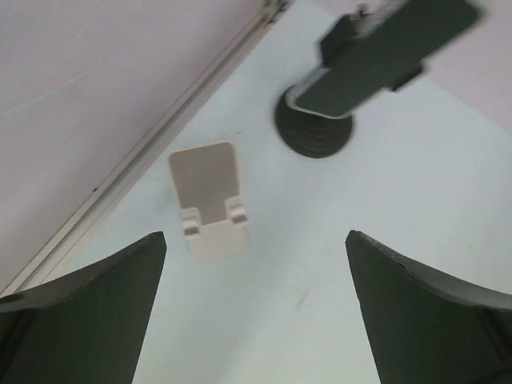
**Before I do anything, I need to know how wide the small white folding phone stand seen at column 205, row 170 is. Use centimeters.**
Approx. 6.2 centimeters

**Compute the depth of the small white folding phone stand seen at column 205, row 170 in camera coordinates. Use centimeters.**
Approx. 29.2 centimeters

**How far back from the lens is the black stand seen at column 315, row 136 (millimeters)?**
Approx. 418 millimeters

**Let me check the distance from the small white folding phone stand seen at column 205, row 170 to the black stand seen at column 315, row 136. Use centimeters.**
Approx. 18.6 centimeters

